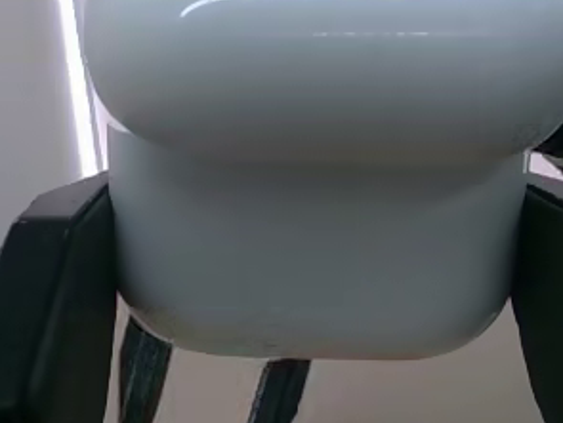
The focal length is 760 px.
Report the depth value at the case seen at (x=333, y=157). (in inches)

3.1 inches.

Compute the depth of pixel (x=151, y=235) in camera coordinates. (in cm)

8.8 centimeters.

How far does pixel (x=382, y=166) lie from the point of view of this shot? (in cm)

8.2 centimeters.

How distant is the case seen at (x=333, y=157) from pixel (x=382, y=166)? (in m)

0.007 meters.

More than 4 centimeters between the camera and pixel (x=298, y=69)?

Yes.

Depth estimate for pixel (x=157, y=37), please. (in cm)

7.2 centimeters.

